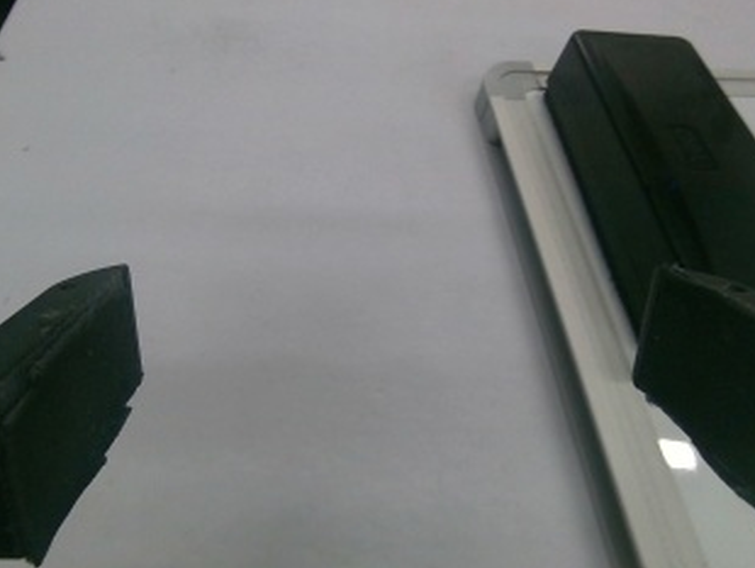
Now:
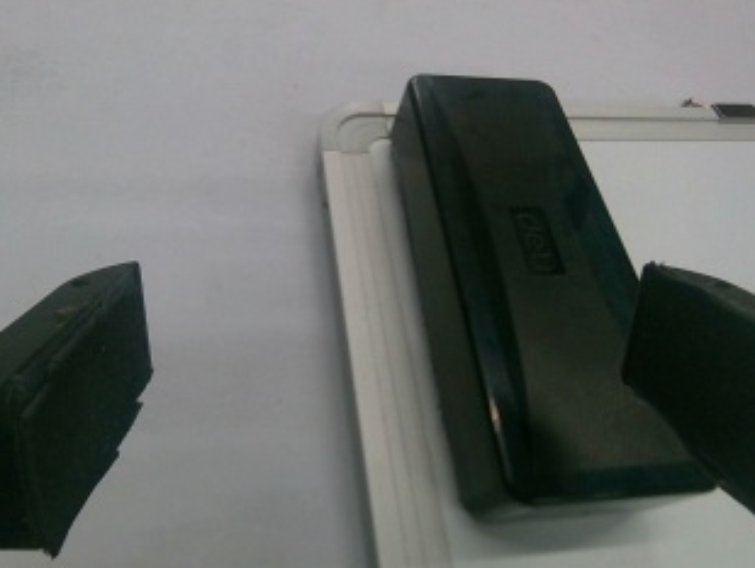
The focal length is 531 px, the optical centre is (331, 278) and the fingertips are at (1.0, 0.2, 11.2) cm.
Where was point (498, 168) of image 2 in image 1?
[654, 97]
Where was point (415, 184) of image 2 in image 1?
[582, 109]
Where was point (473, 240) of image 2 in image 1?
[642, 145]
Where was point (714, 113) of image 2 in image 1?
out of view
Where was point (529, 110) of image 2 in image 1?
[673, 58]
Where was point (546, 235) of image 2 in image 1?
[701, 144]
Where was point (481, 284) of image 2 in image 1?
[653, 175]
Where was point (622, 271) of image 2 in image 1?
out of view
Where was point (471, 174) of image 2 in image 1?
[633, 99]
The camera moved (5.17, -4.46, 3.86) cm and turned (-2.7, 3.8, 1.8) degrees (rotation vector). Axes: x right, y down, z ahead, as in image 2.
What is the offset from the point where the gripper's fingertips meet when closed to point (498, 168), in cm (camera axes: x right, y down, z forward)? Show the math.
In image 1: (654, 97)
Lens distortion: small
Corrected for the turn = (654, 97) rotated by (2.7, -3.8, -1.8) degrees = (607, 66)
Disparity in x = 607 - 498 = 109 px
Pixels from centre = 607 - 331 = 276 px
Depth = (focal length * move right - pixels from centre * move ahead) / disparity = (531 * 5.17 - 276 * 3.86) / 109 = (2745.27 - 1065.36) / 109 = 1679.91 / 109 = 15.4 cm
Right of the camera = (x - centre x) * depth / focal length = (498 - 331) * 15.4 / 531 = 4.8 cm
Down from the camera = (y - centre y) * depth / focal length = (168 - 278) * 15.4 / 531 = -3.2 cm
From the fingertips = (right, down, depth) - fingertips = (4.8, -3.2, 15.4) - (1.0, 0.2, 11.2) = (3.8, -3.4, 4.2) cm
Between the fingers? no
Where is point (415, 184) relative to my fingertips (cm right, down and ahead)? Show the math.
In image 1: (582, 109)
Lens distortion: small
Corrected for the turn = (582, 109) rotated by (2.7, -3.8, -1.8) degrees = (538, 79)
Disparity in x = 538 - 415 = 123 px
Pixels from centre = 538 - 331 = 207 px
Depth = (focal length * move right - pixels from centre * move ahead) / disparity = (531 * 5.17 - 207 * 3.86) / 123 = (2745.27 - 799.02) / 123 = 1946.25 / 123 = 15.8 cm
Right of the camera = (x - centre x) * depth / focal length = (415 - 331) * 15.8 / 531 = 2.5 cm
Down from the camera = (y - centre y) * depth / focal length = (184 - 278) * 15.8 / 531 = -2.8 cm
From the fingertips = (right, down, depth) - fingertips = (2.5, -2.8, 15.8) - (1.0, 0.2, 11.2) = (1.5, -3.0, 4.6) cm
Between the fingers? no
